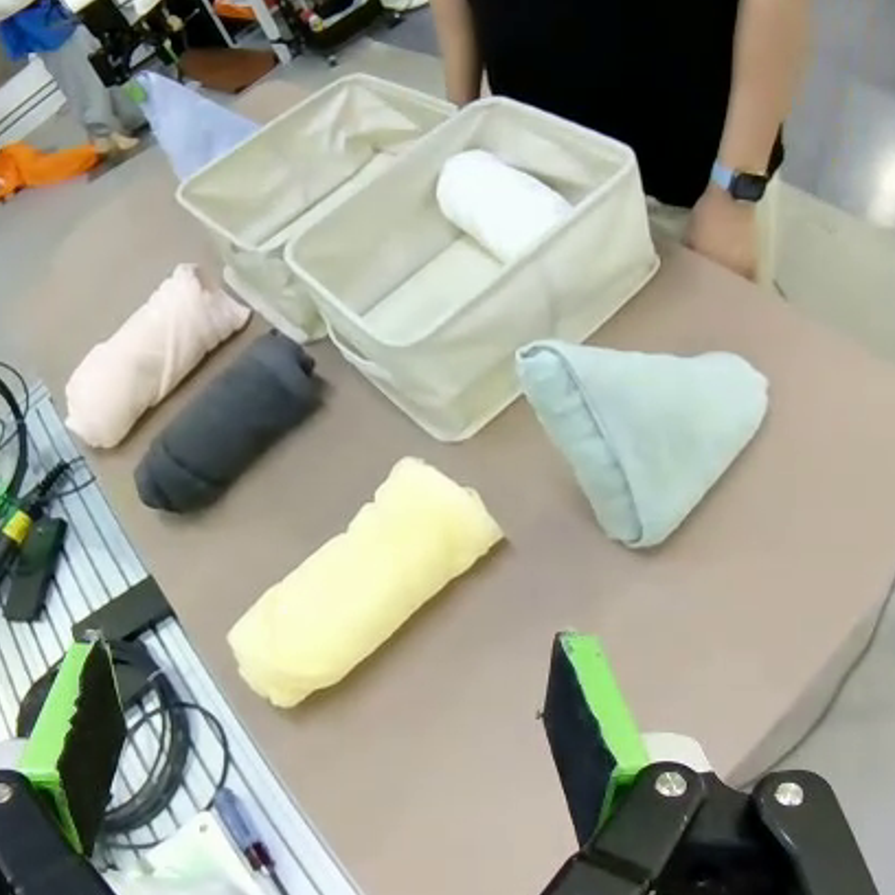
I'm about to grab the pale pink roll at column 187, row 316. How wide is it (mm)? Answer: The pale pink roll at column 187, row 316 is approximately 88 millimetres in width.
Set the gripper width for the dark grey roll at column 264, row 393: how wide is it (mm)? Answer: The physical width of the dark grey roll at column 264, row 393 comes out to 82 millimetres.
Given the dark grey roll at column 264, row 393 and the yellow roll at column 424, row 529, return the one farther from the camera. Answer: Out of the dark grey roll at column 264, row 393 and the yellow roll at column 424, row 529, the one further from the camera is the dark grey roll.
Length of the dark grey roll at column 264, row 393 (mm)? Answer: The length of the dark grey roll at column 264, row 393 is about 214 millimetres.
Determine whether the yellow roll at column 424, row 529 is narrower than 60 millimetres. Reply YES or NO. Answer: NO.
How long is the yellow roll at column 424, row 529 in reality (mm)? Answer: Measured along its longest side, the yellow roll at column 424, row 529 is about 219 millimetres.
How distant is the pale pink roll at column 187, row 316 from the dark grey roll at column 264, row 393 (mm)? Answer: The estimated distance from the pale pink roll at column 187, row 316 to the dark grey roll at column 264, row 393 is 170 millimetres.
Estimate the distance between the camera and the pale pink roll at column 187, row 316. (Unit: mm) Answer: The pale pink roll at column 187, row 316 lies at roughly 859 millimetres from the camera.
